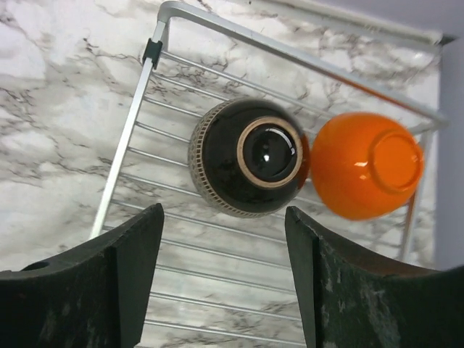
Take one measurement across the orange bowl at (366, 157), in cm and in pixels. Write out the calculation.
Physical size ≈ 10.4 cm
Edges: (367, 112), (367, 218)
Size in the image = 218 − 112 = 106 px
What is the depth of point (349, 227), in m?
0.355
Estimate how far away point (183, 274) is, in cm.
29.8
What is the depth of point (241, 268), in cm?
31.5
